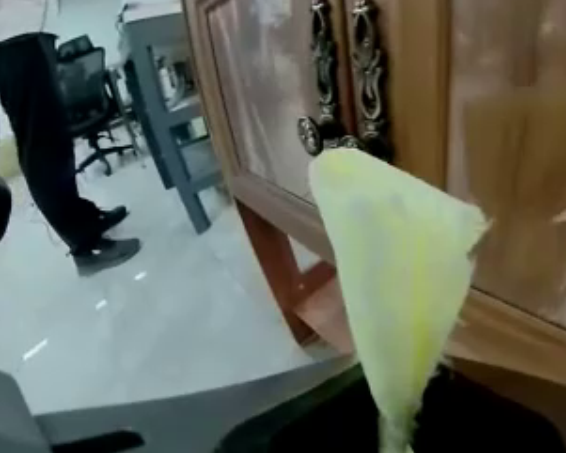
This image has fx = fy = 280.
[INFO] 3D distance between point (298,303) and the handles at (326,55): 50.6 cm
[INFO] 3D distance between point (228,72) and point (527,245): 29.9 cm
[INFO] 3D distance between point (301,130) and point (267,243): 35.5 cm
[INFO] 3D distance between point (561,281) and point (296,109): 19.4 cm
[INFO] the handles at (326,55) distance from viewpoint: 13.2 cm
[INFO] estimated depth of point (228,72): 28.0 cm
